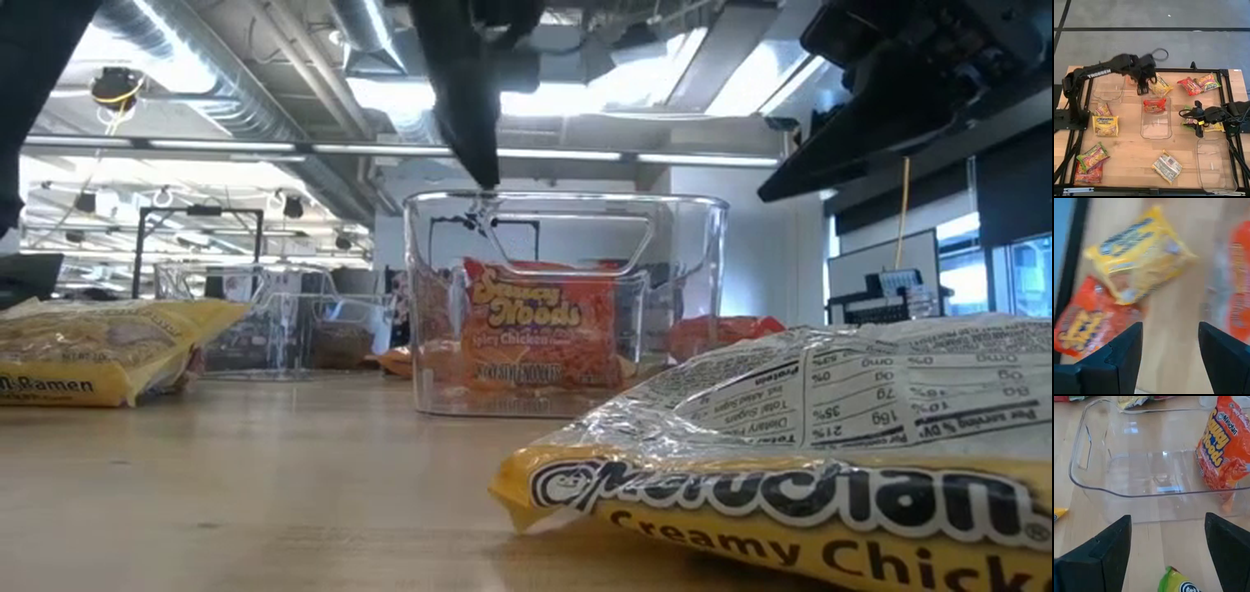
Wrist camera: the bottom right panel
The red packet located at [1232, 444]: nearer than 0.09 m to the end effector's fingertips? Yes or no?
no
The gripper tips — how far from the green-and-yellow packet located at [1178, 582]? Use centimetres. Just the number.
8.6
